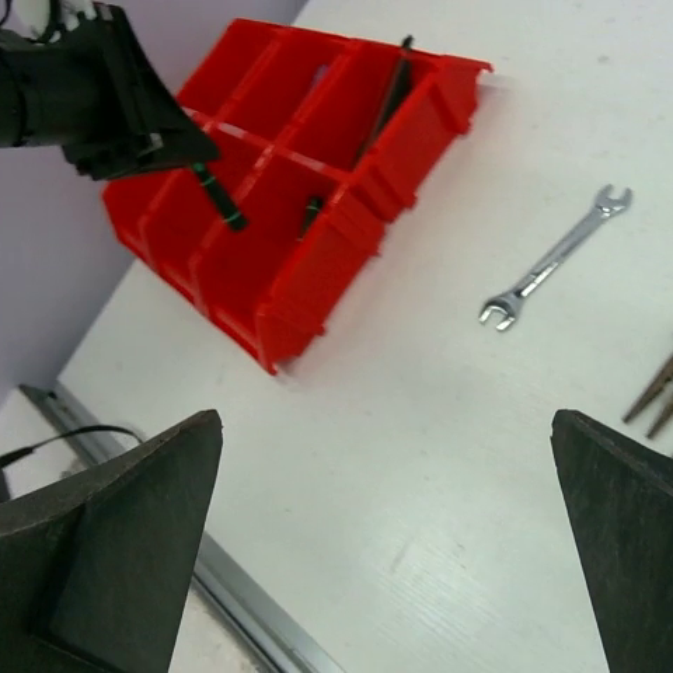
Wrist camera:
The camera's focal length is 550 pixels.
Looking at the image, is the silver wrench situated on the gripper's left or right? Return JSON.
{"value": "right"}
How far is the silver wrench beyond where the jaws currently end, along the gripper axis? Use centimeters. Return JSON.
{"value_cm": 25.0}
